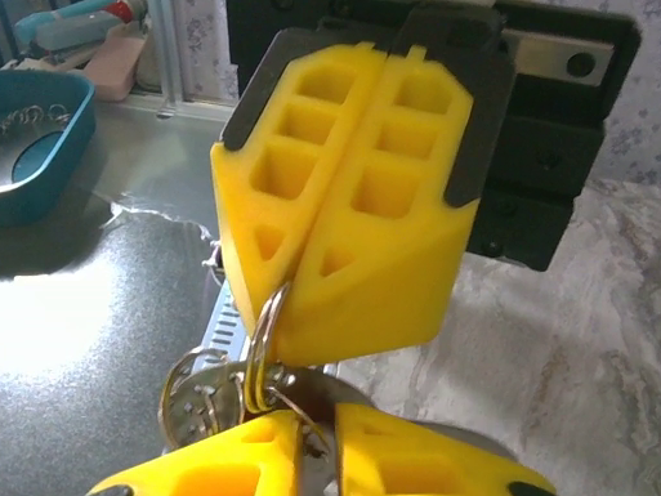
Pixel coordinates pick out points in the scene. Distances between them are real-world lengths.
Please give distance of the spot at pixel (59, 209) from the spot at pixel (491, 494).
611 millimetres.
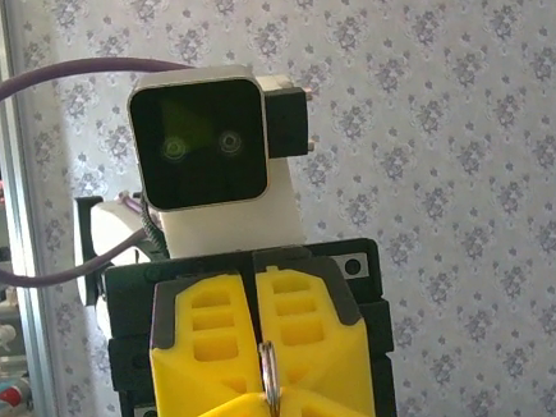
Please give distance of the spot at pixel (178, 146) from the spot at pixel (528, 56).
746 millimetres.
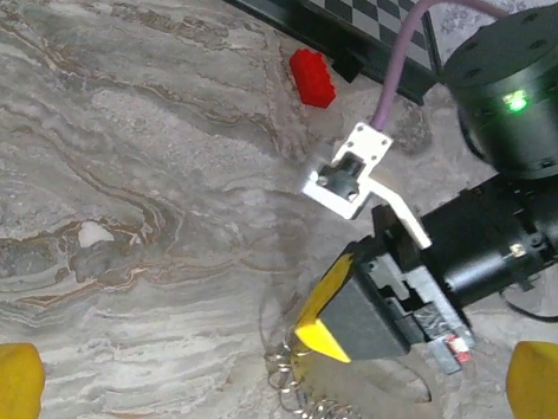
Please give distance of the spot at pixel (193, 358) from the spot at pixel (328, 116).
297 millimetres.
